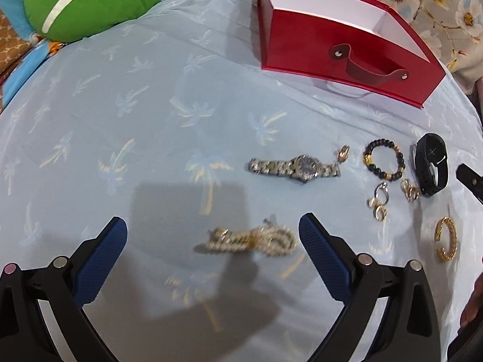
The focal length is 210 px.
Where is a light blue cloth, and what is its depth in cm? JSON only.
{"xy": [149, 124], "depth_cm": 21.3}
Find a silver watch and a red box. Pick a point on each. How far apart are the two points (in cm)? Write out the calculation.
Silver watch: at (293, 168), depth ≈ 17.1 cm
Red box: at (341, 46), depth ≈ 20.3 cm
Difference across the image ≈ 17.7 cm
Depth difference = 20.3 - 17.1 = 3.2 cm
Total distance = √(difference across the image² + depth difference²) = √(17.7² + 3.2²) = 18.0 cm
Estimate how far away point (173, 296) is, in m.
0.125
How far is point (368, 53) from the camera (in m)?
0.199
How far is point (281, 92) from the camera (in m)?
0.232
